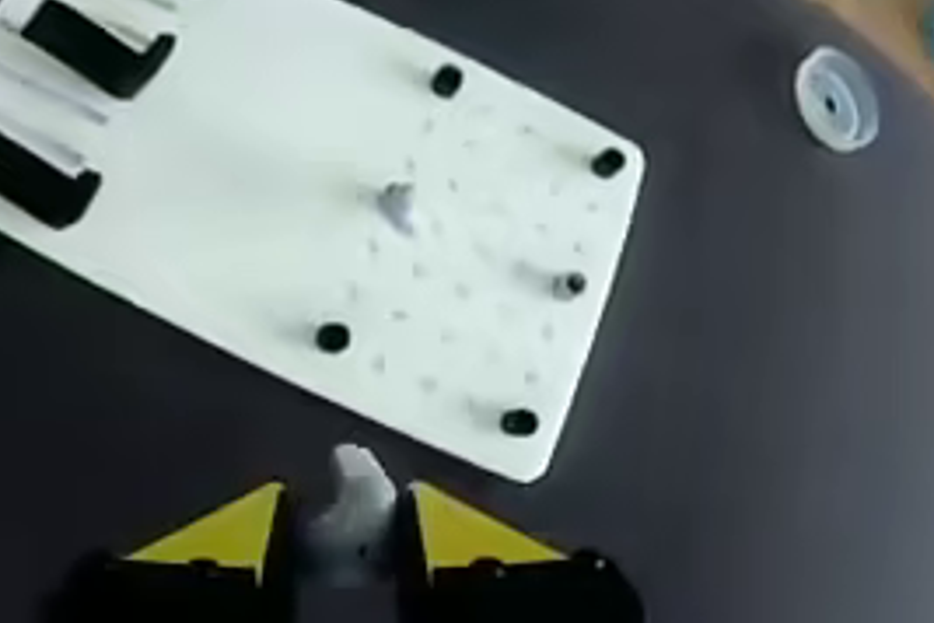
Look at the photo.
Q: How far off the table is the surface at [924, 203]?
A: 0 millimetres.
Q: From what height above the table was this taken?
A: 286 millimetres.
